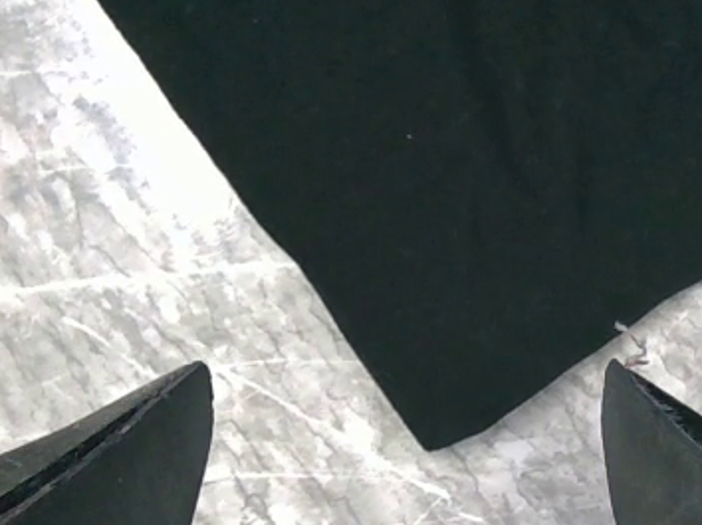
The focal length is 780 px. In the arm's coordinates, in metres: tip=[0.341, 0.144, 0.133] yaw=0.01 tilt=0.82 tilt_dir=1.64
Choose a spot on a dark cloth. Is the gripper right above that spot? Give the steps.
Dark cloth: pixel (518, 70)
Where the gripper would land: (441, 325)
Error right in the image ≈ 0.026 m
Error up in the image ≈ 0.084 m
Image right, in the arm's axes = (cos(yaw), sin(yaw)) = (cos(0.01), sin(0.01)) = (1.000, 0.010)
Image up, in the arm's axes = (-sin(yaw), cos(yaw)) = (-0.010, 1.000)
Move = error right * image right + error up * image up = 0.026 * (1.000, 0.010) + 0.084 * (-0.010, 1.000) = (0.025, 0.084) m
Goal = tip + move = (0.341, 0.144) + (0.025, 0.084) = (0.366, 0.228) m
Length of the move = sqrt(0.025^2 + 0.084^2) = 0.088 m
Lined up (within 0.02 m)? 0.088 >= 0.02, so no
